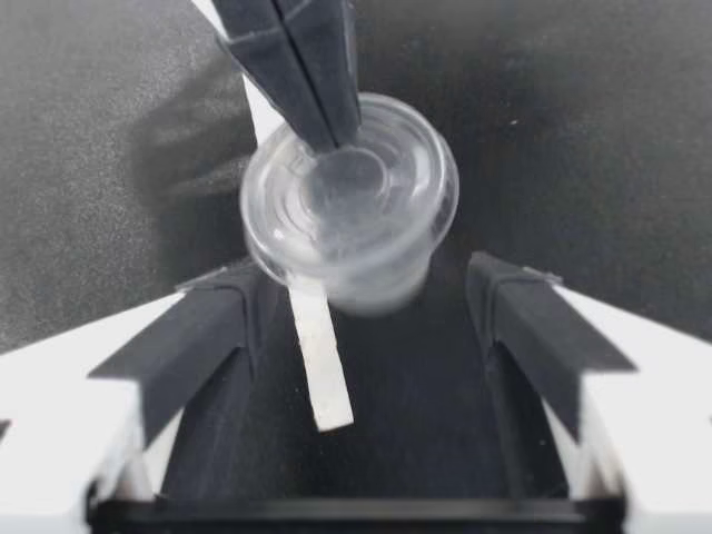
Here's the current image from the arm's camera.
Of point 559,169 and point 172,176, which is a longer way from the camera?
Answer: point 172,176
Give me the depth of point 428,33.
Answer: 0.204m
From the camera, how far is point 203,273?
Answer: 0.190m
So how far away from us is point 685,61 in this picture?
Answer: 0.180m
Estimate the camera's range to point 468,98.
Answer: 0.191m
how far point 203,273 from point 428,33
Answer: 0.094m
